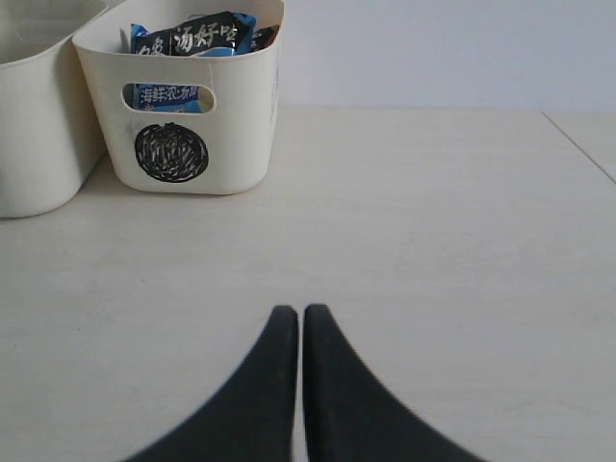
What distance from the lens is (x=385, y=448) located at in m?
0.062

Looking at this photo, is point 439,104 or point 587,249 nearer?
point 587,249

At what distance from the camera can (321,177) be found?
0.516 m

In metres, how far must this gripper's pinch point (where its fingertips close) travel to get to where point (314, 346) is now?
0.027

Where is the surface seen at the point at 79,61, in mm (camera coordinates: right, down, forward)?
(-207, -136, 436)

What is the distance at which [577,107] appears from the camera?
0.670 meters

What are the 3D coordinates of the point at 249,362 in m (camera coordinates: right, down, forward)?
(-0.010, 0.028, 0.087)

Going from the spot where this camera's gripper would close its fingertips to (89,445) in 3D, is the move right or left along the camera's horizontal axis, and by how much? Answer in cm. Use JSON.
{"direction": "left", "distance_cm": 12.2}

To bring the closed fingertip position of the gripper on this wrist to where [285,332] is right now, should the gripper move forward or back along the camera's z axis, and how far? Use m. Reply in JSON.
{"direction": "back", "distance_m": 0.021}

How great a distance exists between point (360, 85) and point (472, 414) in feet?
1.535

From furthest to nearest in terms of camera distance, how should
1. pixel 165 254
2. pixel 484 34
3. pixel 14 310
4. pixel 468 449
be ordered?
pixel 484 34 → pixel 165 254 → pixel 14 310 → pixel 468 449

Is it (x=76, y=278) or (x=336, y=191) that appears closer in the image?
(x=76, y=278)

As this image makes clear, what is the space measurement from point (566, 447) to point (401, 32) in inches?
19.47

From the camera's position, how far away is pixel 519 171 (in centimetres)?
53.7

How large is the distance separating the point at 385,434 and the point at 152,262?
1.183 feet

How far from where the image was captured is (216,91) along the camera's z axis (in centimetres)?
40.4

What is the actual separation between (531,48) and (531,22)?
34mm

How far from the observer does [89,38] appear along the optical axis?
1.442ft

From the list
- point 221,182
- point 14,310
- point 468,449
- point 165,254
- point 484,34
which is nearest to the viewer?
point 468,449

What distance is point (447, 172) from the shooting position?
20.89 inches

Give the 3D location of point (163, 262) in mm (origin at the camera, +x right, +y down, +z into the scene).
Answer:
(-120, 43, 398)

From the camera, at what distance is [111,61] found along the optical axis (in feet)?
1.277

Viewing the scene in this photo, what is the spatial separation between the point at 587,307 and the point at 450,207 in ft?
0.491

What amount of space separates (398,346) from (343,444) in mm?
284

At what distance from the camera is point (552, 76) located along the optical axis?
643 mm

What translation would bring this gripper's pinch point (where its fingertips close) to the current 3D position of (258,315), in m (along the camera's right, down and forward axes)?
(-0.035, 0.046, 0.232)

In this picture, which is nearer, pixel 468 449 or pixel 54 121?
pixel 468 449
